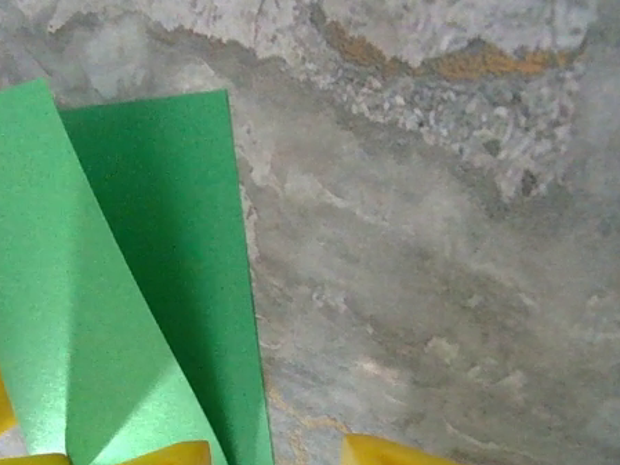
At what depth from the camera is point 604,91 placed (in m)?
0.067

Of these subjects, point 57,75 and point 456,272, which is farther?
point 57,75

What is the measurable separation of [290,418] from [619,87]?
0.285 feet

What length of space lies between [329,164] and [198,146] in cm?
3.3

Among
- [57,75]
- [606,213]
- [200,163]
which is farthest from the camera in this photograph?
[57,75]

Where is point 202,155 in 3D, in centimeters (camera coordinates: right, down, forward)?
(-2.2, -1.6, 11.2)

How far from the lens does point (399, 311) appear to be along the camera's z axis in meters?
0.093

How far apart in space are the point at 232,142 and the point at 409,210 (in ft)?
0.127

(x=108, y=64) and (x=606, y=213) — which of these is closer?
(x=606, y=213)

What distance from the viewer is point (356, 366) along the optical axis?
4.01 inches

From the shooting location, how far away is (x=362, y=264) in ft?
0.312

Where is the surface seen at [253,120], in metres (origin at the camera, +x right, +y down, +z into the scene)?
(-0.011, -0.021, 0.101)

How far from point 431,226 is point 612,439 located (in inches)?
1.55

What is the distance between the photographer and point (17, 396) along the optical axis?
15.3 cm

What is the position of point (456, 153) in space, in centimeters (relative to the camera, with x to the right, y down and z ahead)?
(2.1, -1.1, 8.0)

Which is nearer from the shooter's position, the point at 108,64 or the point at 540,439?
the point at 540,439

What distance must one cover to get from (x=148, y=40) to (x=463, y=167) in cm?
7.1

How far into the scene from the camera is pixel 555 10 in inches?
2.69

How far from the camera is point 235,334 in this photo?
4.73 inches

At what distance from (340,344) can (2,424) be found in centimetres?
15.2

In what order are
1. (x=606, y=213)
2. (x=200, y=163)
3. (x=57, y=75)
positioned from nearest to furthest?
1. (x=606, y=213)
2. (x=200, y=163)
3. (x=57, y=75)

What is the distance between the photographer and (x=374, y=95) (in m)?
0.085

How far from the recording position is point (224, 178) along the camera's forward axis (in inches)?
4.31
